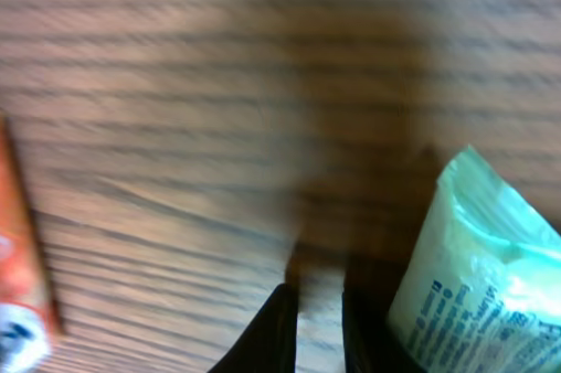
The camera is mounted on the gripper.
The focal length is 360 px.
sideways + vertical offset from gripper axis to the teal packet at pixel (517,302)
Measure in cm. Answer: right by 4.2 cm and up by 1.3 cm
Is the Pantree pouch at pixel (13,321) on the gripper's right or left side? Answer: left
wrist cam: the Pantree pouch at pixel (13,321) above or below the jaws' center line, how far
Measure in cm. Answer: down by 0.7 cm
